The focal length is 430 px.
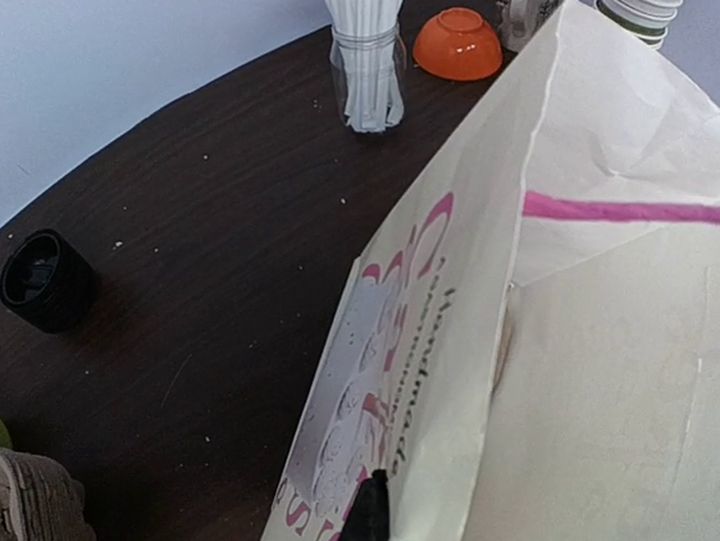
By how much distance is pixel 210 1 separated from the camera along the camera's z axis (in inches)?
17.72

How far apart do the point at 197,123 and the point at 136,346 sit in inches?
11.07

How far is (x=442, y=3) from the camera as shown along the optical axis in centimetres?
57.1

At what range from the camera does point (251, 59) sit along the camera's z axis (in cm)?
54.3

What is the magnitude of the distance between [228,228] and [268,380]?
0.159 meters

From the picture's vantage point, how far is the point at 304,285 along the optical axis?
0.380 metres

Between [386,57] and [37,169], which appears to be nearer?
[386,57]

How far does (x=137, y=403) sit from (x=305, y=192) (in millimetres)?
259

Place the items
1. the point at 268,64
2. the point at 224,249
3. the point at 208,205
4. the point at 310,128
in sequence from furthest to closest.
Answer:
1. the point at 268,64
2. the point at 310,128
3. the point at 208,205
4. the point at 224,249

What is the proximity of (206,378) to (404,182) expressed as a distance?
262 mm

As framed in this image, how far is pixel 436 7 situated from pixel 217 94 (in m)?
0.349

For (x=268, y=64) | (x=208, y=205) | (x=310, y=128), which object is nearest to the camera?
(x=208, y=205)

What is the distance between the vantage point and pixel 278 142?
460 millimetres

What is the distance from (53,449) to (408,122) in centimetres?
50.9

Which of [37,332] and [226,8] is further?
[226,8]

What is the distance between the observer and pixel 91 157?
0.497 meters

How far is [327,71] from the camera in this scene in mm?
511

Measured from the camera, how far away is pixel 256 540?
28.8 centimetres

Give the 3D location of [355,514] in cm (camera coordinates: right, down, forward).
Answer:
(-0.1, 4.7, 7.4)

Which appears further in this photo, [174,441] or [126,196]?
[126,196]

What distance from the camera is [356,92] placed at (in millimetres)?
404

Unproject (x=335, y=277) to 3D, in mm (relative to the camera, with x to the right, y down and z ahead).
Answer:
(-22, 6, 381)

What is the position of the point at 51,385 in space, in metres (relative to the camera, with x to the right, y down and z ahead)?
(-0.321, 0.116, 0.359)
